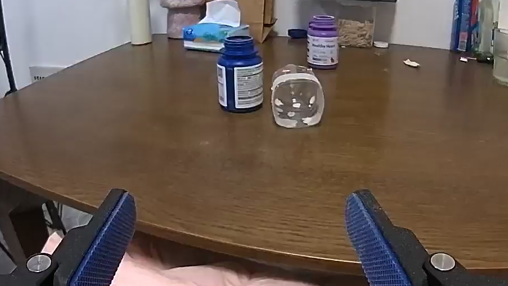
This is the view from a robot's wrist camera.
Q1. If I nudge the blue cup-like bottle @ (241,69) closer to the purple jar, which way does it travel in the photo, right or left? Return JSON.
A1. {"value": "right"}

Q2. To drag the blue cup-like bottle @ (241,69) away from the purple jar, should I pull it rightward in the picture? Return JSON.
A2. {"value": "no"}

